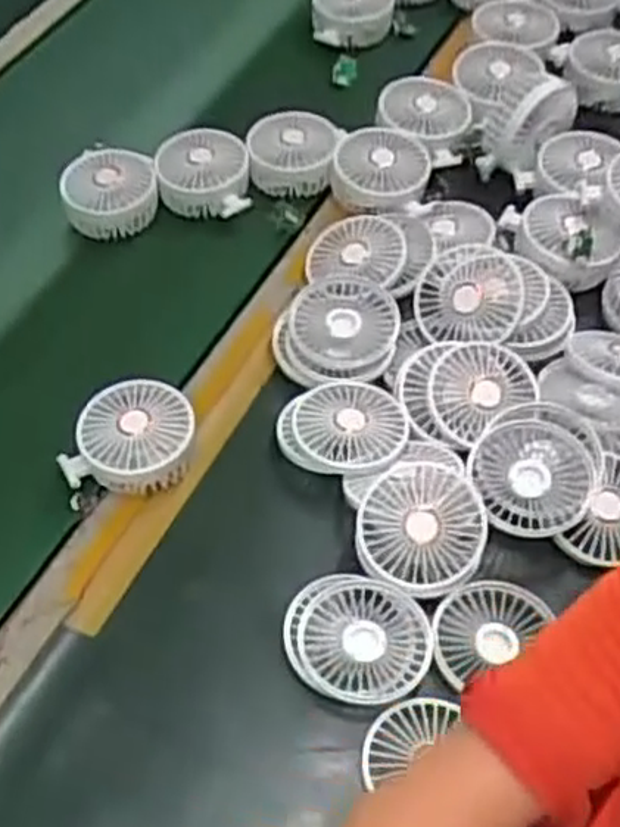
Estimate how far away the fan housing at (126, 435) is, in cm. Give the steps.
Opposite edges: (56, 457), (187, 457)
Physical size ≈ 10.0 cm
Size in the image = 187 − 56 = 131 px
Focal length ≈ 940 px
Depth = focal length × physical size / size in the image = 940 × 10.0 / 131 = 71.8 cm
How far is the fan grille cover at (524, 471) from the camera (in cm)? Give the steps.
Opposite edges: (468, 473), (598, 474)
Physical size ≈ 9.3 cm
Size in the image = √((598 − 468)² + (474 − 473)²) = 130 px
Depth = focal length × physical size / size in the image = 940 × 9.3 / 130 = 67.2 cm
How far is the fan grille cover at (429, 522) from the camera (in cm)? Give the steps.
Opposite edges: (421, 461), (421, 600)
Physical size ≈ 9.7 cm
Size in the image = 600 − 461 = 139 px
Depth = focal length × physical size / size in the image = 940 × 9.7 / 139 = 65.6 cm
